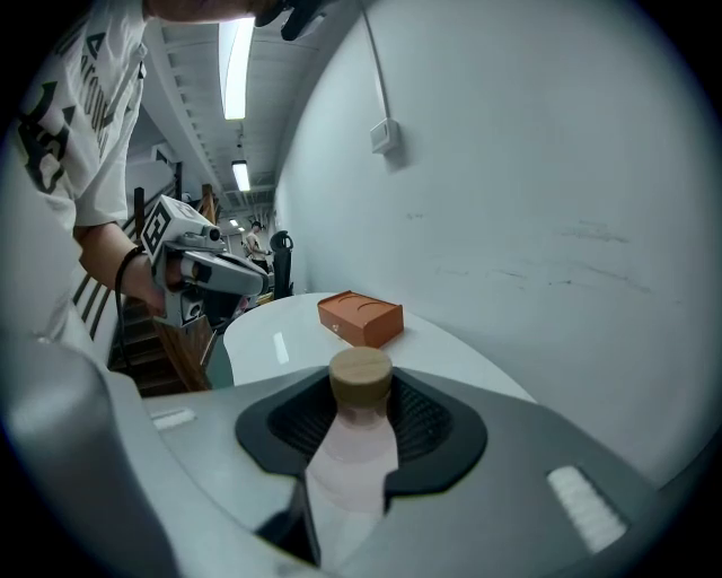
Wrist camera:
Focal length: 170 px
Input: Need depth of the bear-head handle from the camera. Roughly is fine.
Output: No bear-head handle in this image
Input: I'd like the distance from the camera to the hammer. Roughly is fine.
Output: Hammer not found
